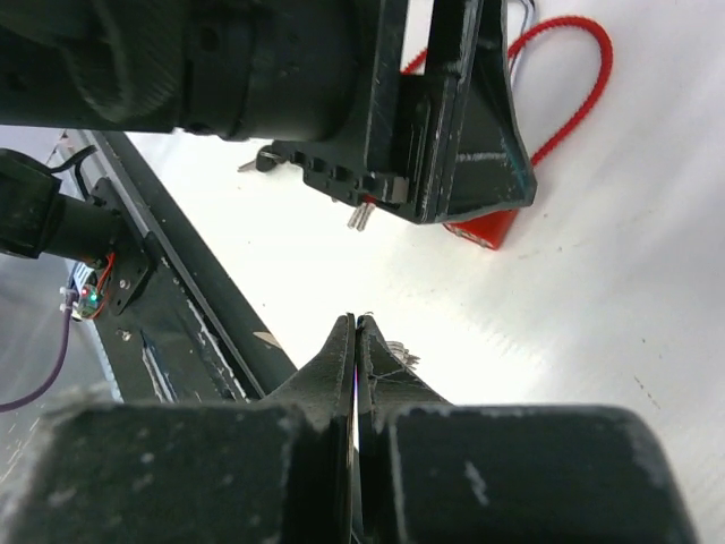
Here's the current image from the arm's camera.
Q: the depth at point (77, 376), in inches? Answer in JSON.
A: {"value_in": 18.2}
Q: the depth at point (333, 147), in inches? Answer in JSON.
A: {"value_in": 6.6}
Q: the depth at point (173, 222), in inches? Answer in JSON.
A: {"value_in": 17.5}
Q: the depth at point (506, 308), in inches? Answer in JSON.
A: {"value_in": 9.2}
Q: the depth at point (578, 22), in inches? Answer in JSON.
A: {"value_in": 9.7}
Q: the depth at point (402, 302), in inches? Answer in JSON.
A: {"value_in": 10.7}
